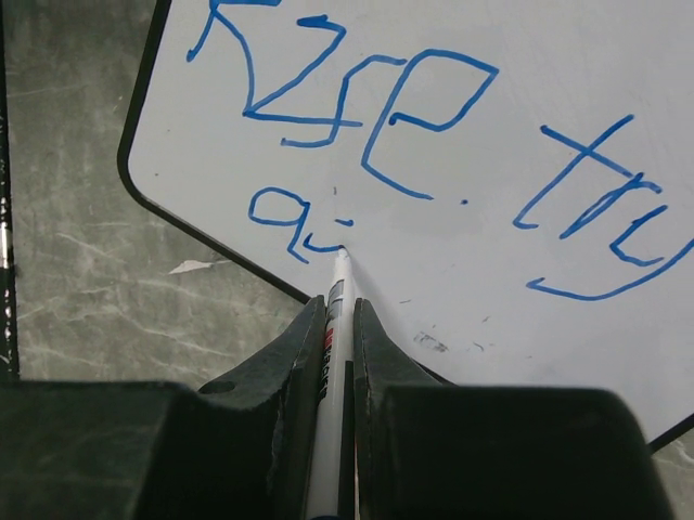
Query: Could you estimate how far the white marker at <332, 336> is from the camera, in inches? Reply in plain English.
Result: The white marker at <332, 336> is at a depth of 5.1 inches.
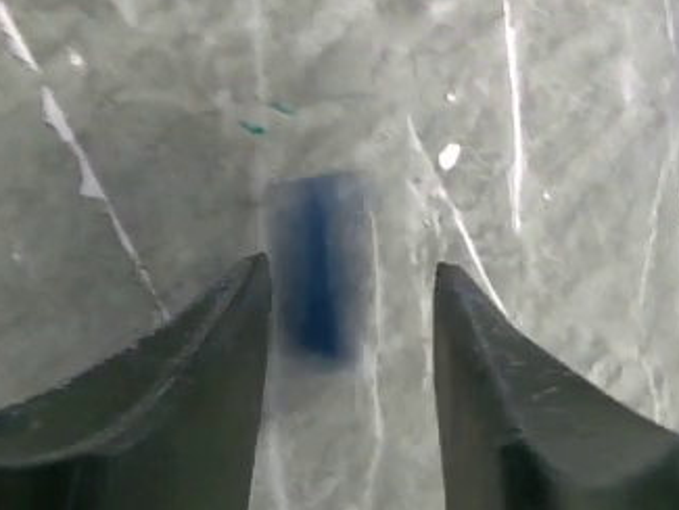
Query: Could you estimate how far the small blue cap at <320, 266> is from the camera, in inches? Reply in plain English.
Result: The small blue cap at <320, 266> is at a depth of 7.6 inches.
